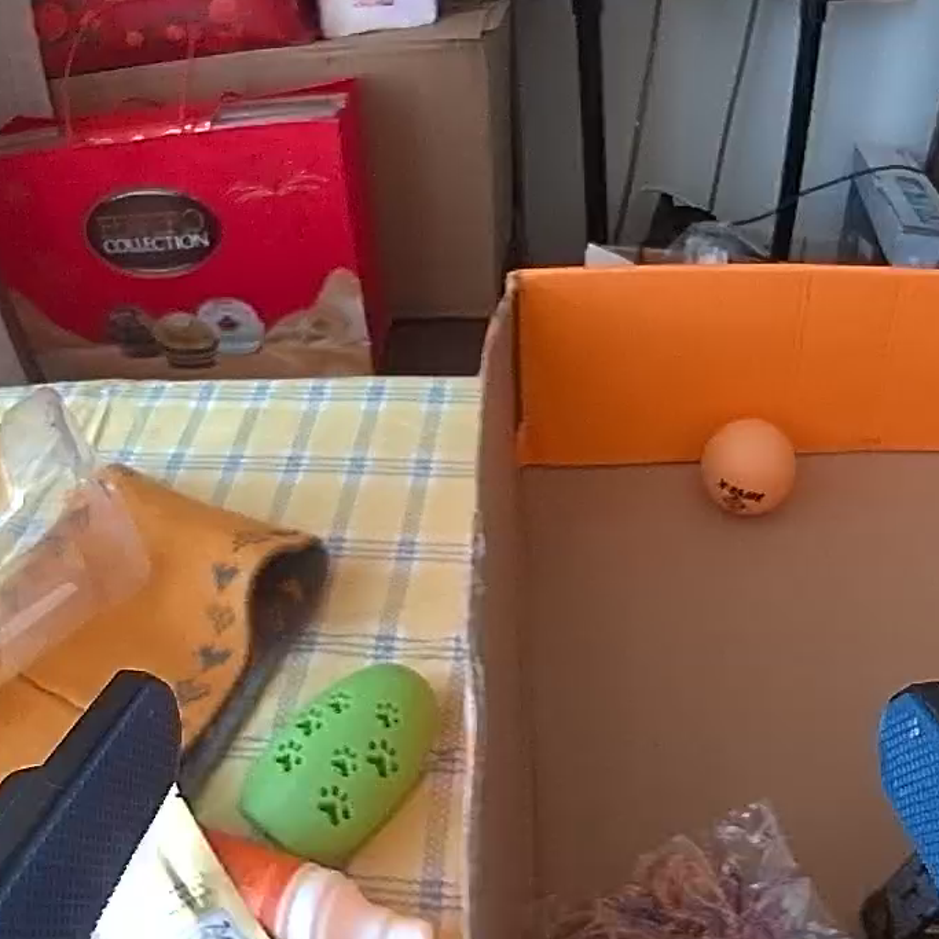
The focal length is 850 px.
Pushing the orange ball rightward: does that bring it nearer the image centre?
No
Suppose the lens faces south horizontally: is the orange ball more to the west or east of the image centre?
West
